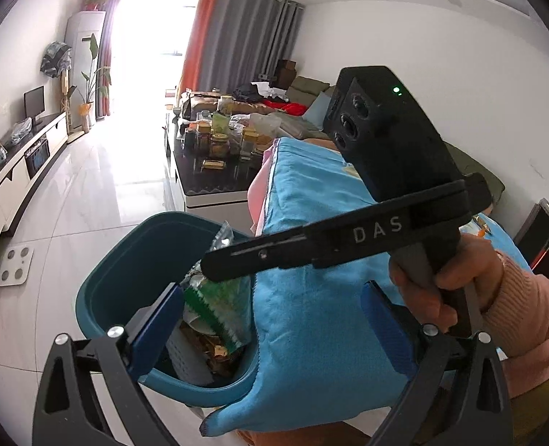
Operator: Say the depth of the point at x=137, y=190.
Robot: 134.6cm
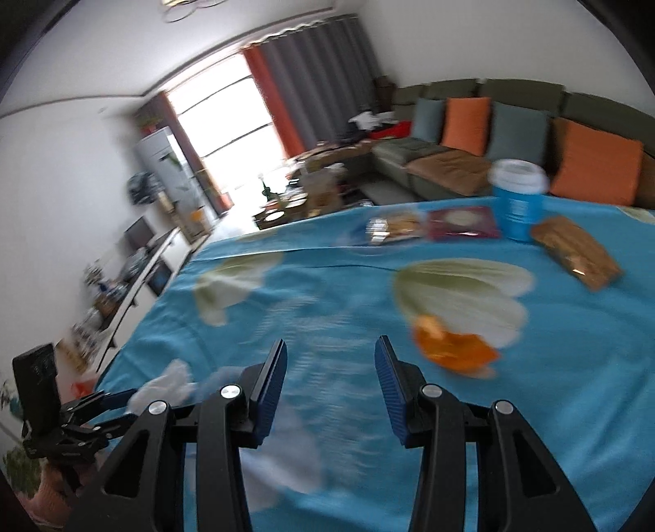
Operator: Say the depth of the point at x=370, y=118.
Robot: 233.4cm
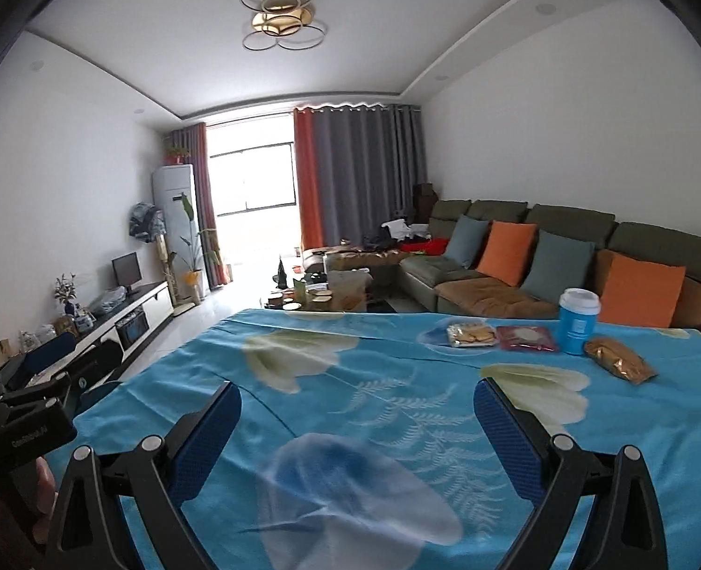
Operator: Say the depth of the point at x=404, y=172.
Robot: 360.3cm
